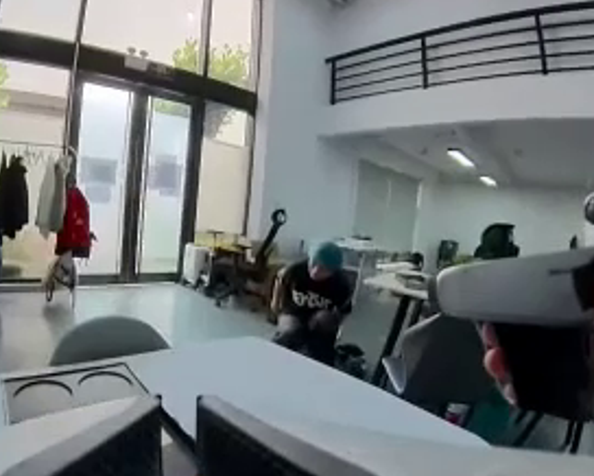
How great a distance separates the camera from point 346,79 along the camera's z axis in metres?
5.368

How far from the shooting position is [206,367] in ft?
2.273

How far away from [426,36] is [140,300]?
520.8 cm

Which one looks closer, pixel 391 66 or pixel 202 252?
pixel 202 252

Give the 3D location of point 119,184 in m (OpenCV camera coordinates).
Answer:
(-2.047, -0.650, 3.437)

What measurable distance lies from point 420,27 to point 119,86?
430.1 cm

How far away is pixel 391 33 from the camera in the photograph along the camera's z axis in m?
4.816

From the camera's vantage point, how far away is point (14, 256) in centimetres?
259.3

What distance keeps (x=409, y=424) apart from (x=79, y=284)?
3727 mm

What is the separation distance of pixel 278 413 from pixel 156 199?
3.753 metres

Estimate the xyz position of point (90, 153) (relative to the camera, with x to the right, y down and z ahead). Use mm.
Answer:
(-2251, -980, 3117)

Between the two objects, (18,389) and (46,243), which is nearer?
(18,389)

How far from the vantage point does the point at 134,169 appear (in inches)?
139.38

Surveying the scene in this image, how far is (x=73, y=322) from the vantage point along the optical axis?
7.720 feet

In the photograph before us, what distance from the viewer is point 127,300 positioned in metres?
3.217

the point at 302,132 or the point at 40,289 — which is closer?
the point at 40,289

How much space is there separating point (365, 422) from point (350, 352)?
2147 mm

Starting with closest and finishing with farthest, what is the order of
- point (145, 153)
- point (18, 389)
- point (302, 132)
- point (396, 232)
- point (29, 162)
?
1. point (18, 389)
2. point (29, 162)
3. point (145, 153)
4. point (302, 132)
5. point (396, 232)

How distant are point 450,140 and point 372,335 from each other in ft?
11.051

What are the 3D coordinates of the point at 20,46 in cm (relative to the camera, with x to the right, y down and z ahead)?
(-267.4, -206.9, 228.4)

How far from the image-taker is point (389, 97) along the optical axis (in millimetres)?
4785

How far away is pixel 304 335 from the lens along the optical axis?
2549 mm

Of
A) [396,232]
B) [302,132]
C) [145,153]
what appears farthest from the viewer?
[396,232]
